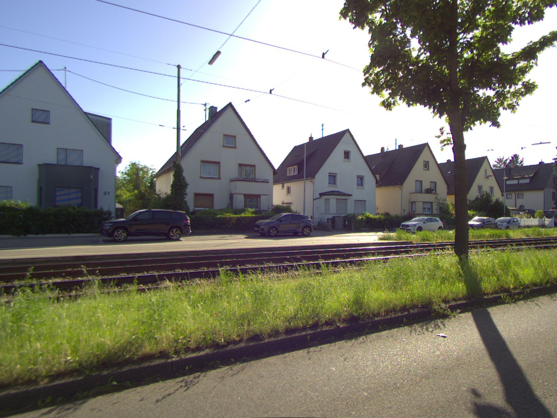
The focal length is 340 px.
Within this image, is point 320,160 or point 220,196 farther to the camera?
point 320,160

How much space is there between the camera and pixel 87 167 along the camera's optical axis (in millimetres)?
25063

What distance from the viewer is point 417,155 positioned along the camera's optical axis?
44043 mm

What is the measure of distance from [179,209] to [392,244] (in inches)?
569

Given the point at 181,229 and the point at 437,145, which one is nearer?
the point at 437,145

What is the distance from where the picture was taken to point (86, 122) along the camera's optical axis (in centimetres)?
2619

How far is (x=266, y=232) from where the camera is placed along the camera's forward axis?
24.2m

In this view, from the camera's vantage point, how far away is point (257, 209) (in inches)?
1124

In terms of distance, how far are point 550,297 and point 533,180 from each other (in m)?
68.7

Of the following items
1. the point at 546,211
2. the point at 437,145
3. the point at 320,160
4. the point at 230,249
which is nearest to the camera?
the point at 437,145

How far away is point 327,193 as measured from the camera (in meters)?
35.9

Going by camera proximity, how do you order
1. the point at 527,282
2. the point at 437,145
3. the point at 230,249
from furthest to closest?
the point at 230,249 > the point at 437,145 > the point at 527,282

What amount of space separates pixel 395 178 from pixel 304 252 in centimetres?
3335

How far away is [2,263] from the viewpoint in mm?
9582

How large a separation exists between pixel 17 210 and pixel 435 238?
2316 centimetres

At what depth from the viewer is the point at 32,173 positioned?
24625 mm

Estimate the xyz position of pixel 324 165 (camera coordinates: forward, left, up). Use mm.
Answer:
(36744, -4968, 4436)

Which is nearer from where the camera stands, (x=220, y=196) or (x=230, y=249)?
(x=230, y=249)

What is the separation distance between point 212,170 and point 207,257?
20.5 m

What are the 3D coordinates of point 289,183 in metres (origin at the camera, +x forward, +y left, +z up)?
(40.21, -1.37, 2.93)

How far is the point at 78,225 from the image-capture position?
2124 centimetres

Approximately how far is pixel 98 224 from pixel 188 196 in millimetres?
9204

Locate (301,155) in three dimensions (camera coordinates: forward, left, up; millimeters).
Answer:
(40540, -2724, 6046)
